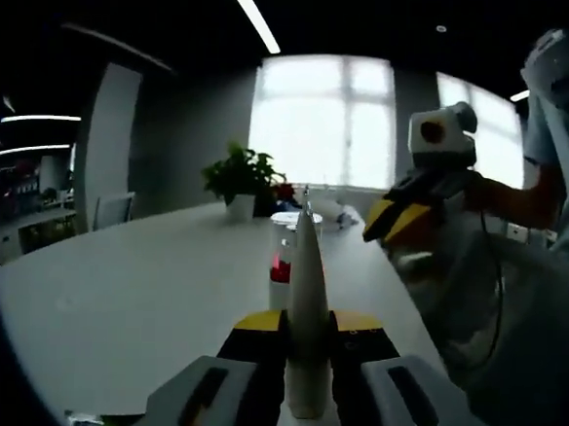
I want to know how far pixel 322,375 is from pixel 243,176. Report lengths in mm. Return JSON.
=> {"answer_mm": 899}
Would pixel 196,124 be more than 1000 mm from the camera in this shot? Return JSON.
=> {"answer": true}
Would pixel 322,375 be farther from the viewpoint than pixel 151,211? Return JSON.
=> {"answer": false}
What's the z-distance of pixel 360,256 from the camera? Report lengths in mm. Return JSON.
=> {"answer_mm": 531}
What distance separates pixel 421,219 from the camera? Report lengths in mm. Return JSON.
=> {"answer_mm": 128}
Say whether pixel 243,176 is located less than 2000 mm from the camera that shot this. Return JSON.
=> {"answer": true}
